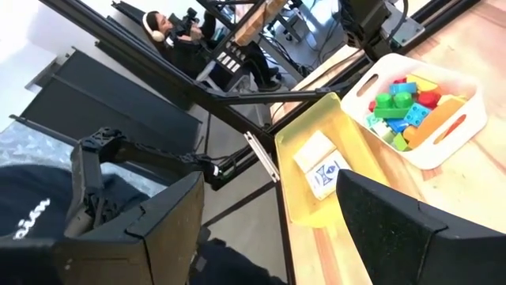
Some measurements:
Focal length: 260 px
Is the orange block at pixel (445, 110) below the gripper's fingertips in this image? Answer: No
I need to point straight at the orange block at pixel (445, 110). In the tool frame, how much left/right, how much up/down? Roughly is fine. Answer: 26 centimeters right; 3 centimeters down
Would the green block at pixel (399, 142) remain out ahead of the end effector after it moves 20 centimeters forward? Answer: Yes
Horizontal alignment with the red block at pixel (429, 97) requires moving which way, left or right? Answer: Right
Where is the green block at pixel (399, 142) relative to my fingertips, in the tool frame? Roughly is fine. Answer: 24 centimeters right; 10 centimeters down; 31 centimeters forward
